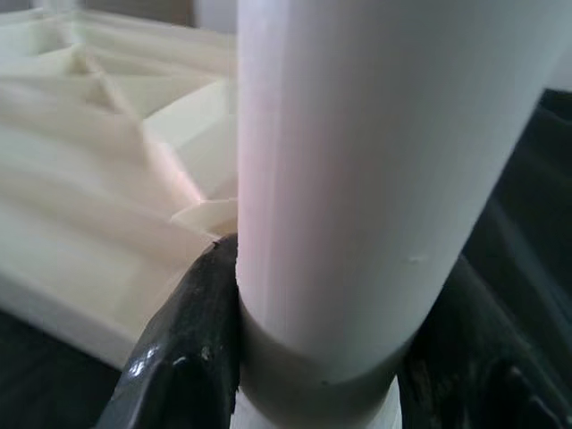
Q: How far away does the spot at pixel (241, 264) sit from the point where this was shot?
[a] 30 mm [b] 60 mm
A: [b]
Q: Estimate depth: the spot at pixel (189, 306).
[a] 118 mm [b] 32 mm [c] 61 mm
A: [c]
Q: Q: distance between the spot at pixel (262, 343) and the spot at pixel (243, 233)?
[a] 56 mm [b] 34 mm [c] 20 mm
A: [c]
Q: I'd like the distance from the camera to the spot at pixel (243, 233).
[a] 57 mm [b] 110 mm
A: [a]
